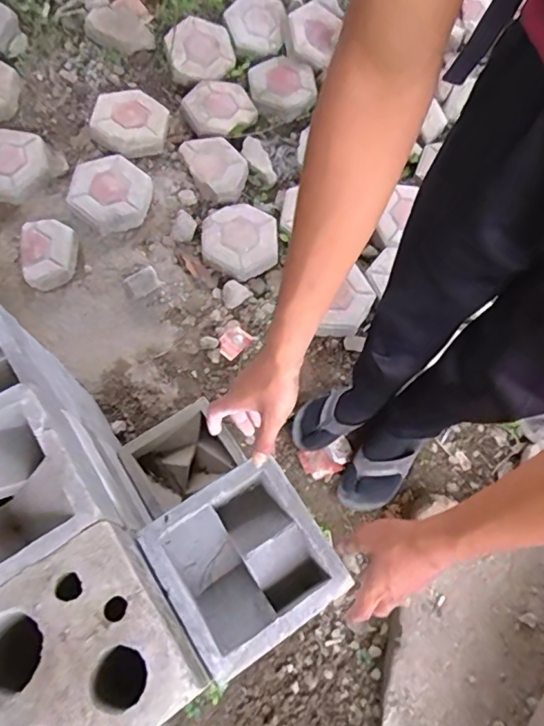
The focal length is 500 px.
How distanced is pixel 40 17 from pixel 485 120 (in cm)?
158.1

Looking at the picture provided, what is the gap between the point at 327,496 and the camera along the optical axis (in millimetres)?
1142

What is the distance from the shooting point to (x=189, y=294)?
4.323 ft

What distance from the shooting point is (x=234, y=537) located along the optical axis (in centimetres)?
65.7

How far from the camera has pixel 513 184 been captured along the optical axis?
526 millimetres

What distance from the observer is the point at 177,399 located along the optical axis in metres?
1.225

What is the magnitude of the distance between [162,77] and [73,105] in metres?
0.281

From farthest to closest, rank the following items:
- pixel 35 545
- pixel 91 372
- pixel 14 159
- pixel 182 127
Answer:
pixel 182 127, pixel 14 159, pixel 91 372, pixel 35 545

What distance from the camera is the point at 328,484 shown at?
1.150 meters

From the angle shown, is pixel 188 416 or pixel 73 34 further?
pixel 73 34

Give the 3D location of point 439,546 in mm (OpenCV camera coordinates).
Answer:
(148, 162, 447)

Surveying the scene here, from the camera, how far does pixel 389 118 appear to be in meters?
0.365

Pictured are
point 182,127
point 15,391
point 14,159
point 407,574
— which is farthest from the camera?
point 182,127

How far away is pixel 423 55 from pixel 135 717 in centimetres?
59.8

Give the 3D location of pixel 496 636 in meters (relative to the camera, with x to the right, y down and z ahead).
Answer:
(0.429, 0.523, 0.963)

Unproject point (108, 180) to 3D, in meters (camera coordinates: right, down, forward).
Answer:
(-0.433, -0.482, 1.335)

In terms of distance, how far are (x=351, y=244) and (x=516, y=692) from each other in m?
0.933

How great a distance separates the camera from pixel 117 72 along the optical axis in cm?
152.0

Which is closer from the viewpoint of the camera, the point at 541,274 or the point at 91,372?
the point at 541,274

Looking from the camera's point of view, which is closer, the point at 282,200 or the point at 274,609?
the point at 274,609

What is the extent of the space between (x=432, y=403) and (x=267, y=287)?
562mm

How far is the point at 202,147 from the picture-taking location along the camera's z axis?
1444 millimetres

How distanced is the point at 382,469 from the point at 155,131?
3.703 ft
